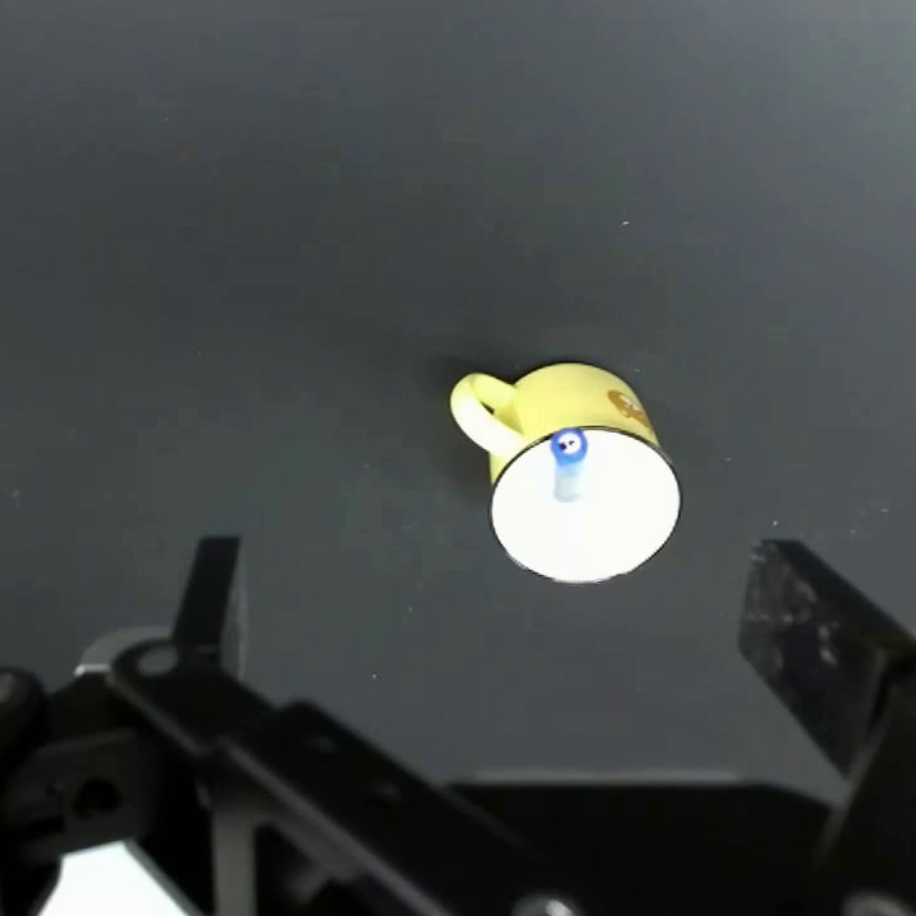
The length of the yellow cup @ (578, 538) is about 11.8 cm.
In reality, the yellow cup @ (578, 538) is 8.2 cm wide.
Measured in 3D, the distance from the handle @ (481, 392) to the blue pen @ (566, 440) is 8.6 cm.
